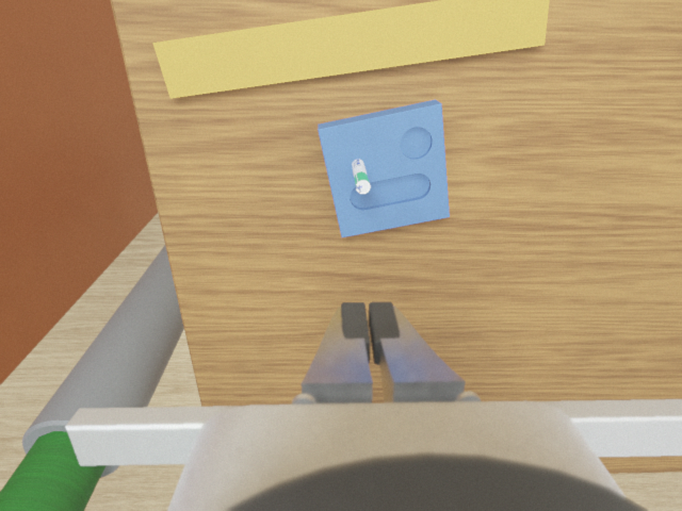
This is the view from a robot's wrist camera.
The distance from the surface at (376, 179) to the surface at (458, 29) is 10 cm.
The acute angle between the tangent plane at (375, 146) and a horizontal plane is 0°.
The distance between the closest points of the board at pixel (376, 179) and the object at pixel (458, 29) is 2 cm.
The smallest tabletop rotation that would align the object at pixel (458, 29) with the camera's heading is 86°.
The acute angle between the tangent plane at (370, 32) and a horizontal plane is 0°.
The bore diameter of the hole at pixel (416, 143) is 2 cm.
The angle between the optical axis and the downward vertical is 29°.
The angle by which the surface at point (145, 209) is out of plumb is 0°.
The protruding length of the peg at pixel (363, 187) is 4 cm.
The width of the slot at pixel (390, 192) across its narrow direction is 2 cm.
